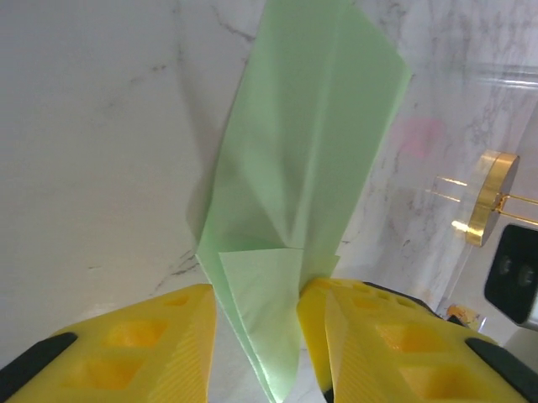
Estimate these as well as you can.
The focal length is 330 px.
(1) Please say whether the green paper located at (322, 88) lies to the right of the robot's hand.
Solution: Yes
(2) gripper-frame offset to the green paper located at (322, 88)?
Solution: Right: 0.019 metres, then up: 0.048 metres, then forward: 0.065 metres
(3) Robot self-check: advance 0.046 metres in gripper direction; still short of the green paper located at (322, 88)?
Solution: Yes
